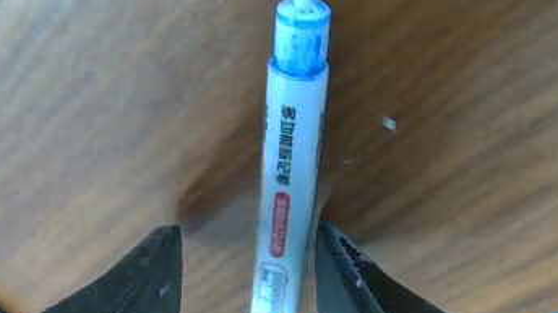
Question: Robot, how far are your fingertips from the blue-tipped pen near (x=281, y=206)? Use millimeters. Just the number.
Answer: 19

